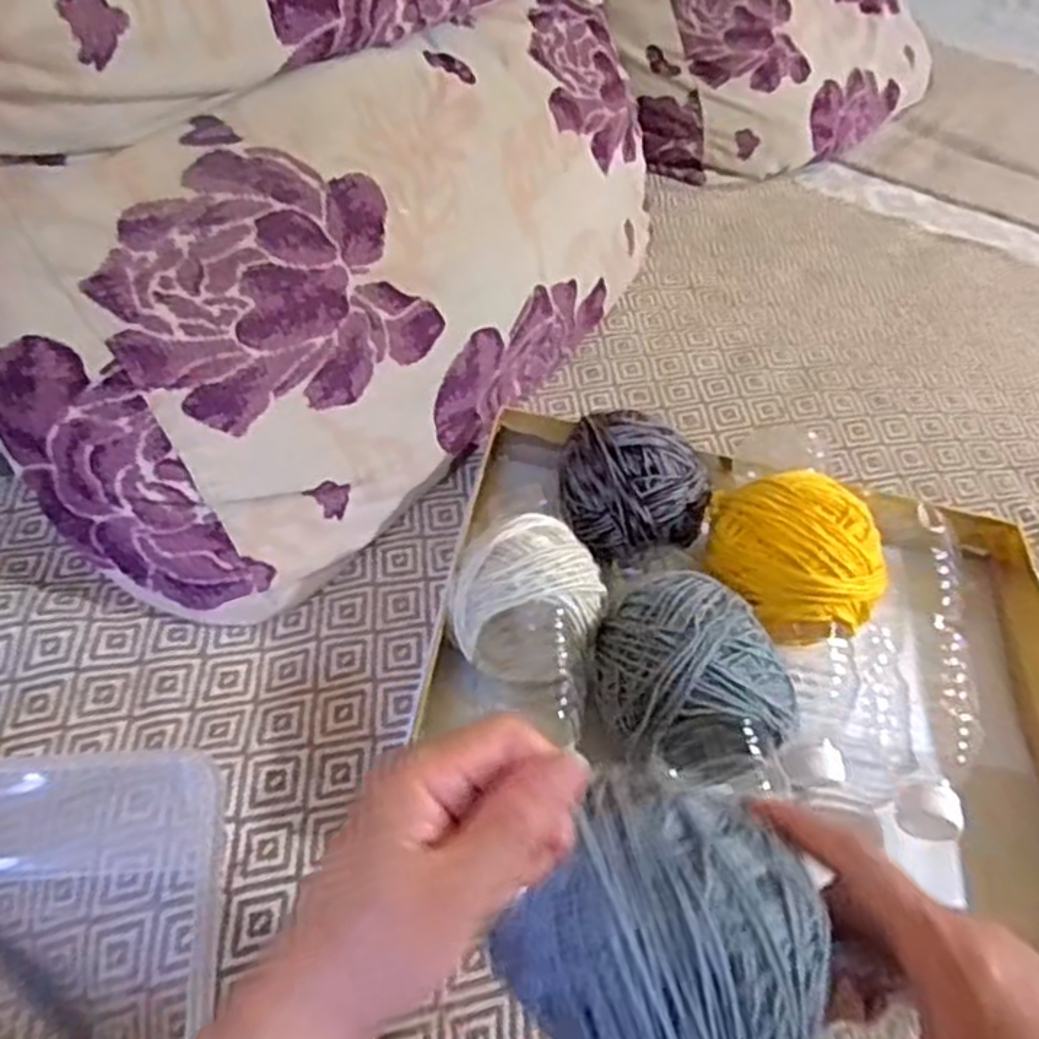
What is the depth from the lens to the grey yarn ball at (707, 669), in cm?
46.9
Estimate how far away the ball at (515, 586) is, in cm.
50.0
